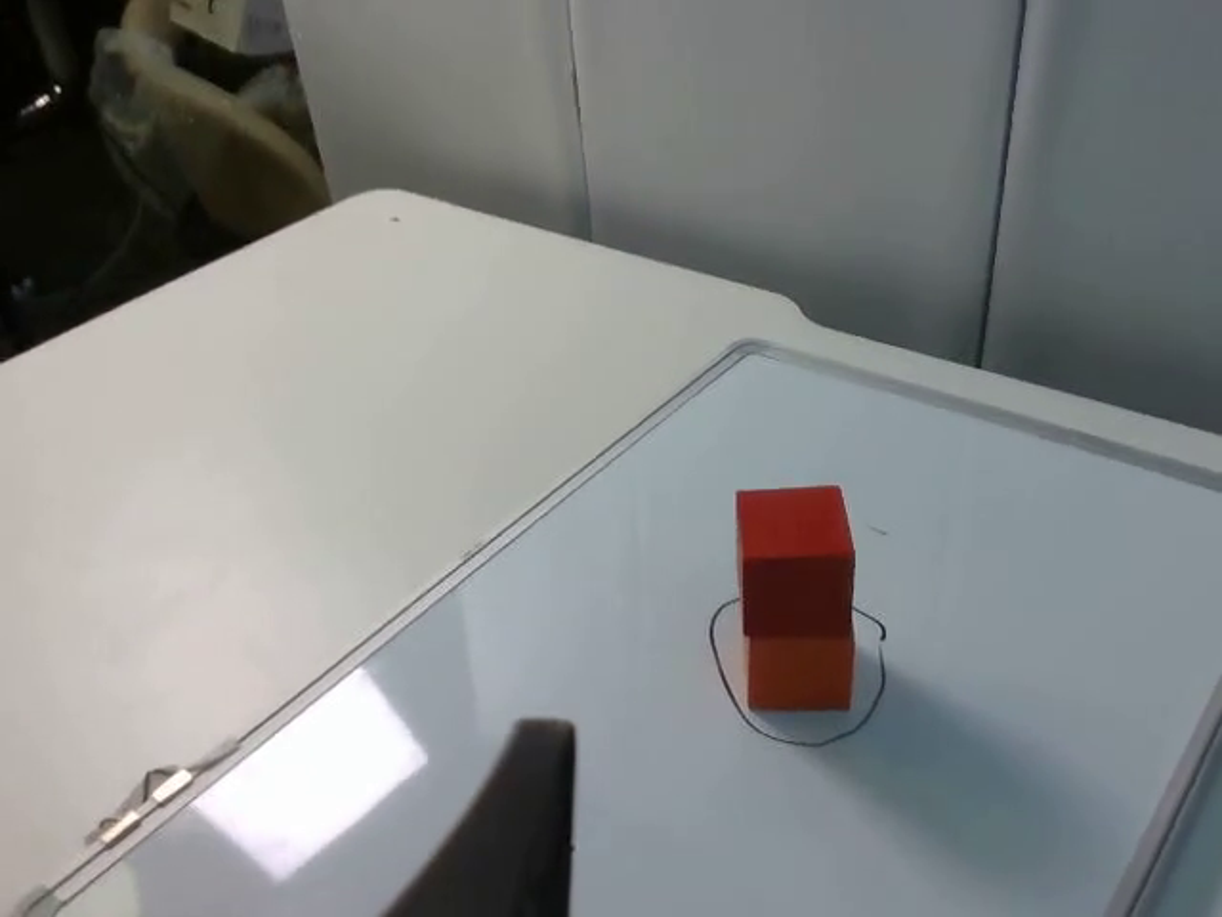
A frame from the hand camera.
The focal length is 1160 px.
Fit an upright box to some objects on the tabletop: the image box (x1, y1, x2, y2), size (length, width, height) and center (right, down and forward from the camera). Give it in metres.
- orange cube: [747, 632, 855, 711], [0.049, 0.007, 0.046], [0.089, 0.108, 0.551] m

